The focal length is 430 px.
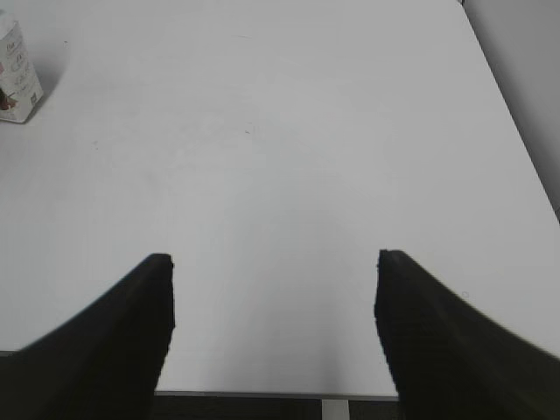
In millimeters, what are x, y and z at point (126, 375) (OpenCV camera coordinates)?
(-31, 36, 87)

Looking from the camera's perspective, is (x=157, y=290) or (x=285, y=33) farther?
(x=285, y=33)

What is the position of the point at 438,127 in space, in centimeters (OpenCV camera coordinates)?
(18.9, -8.0, 51.9)

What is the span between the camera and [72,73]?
1.680 ft

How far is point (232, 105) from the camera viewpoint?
50.7 centimetres

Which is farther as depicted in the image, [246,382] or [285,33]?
[285,33]

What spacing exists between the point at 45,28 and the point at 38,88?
158 millimetres

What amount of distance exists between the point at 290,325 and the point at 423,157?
0.251 metres

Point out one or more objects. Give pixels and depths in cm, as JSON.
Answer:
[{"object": "bottle", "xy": [17, 73], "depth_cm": 41.2}]

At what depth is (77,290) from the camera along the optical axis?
1.162 feet

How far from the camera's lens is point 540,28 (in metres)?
0.560

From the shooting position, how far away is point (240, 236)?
1.310ft

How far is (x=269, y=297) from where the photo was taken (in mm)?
366

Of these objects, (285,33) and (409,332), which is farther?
(285,33)

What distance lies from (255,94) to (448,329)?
0.471 m

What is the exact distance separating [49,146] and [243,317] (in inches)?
10.58

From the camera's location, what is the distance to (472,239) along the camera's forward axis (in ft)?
1.386

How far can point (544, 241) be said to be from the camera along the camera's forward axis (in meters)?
0.430
